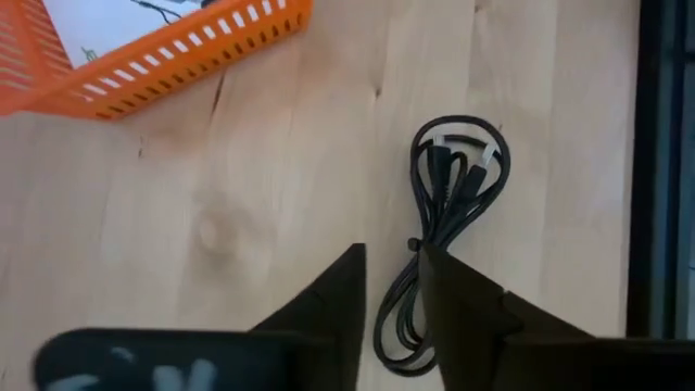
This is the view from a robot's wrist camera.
1. Work out how far the surface at [538, 126] is from the camera's viewpoint. (Unit: millimetres) Answer in a sentence.
Relative to the camera, the surface at [538, 126] sits at a depth of 193 mm.
2. Work out how far the surface at [293, 99] is from the camera's viewpoint. (Unit: millimetres) Answer in a sentence.
Relative to the camera, the surface at [293, 99] sits at a depth of 193 mm.
3. Work out how far the surface at [297, 65] is from the camera's viewpoint. (Unit: millimetres) Answer in a sentence.
Relative to the camera, the surface at [297, 65] sits at a depth of 194 mm.
4. Work out how far the surface at [59, 136] is from the camera's viewpoint. (Unit: millimetres) Answer in a sentence.
Relative to the camera, the surface at [59, 136] sits at a depth of 188 mm.
5. Work out how far the surface at [431, 197] is from the camera's viewpoint. (Unit: millimetres) Answer in a sentence.
Relative to the camera, the surface at [431, 197] sits at a depth of 184 mm.
6. Work out how far the surface at [359, 305] is from the camera's viewpoint. (Unit: millimetres) Answer in a sentence.
Relative to the camera, the surface at [359, 305] sits at a depth of 84 mm.
7. How far from the surface at [538, 126] is the surface at [59, 136] in millimetres? Answer in a sentence.
distance from the surface at [59, 136] to the surface at [538, 126] is roughly 262 mm
8. Estimate depth: the surface at [149, 317]. (Unit: millimetres) Answer in a sentence.
The camera is separated from the surface at [149, 317] by 180 mm.
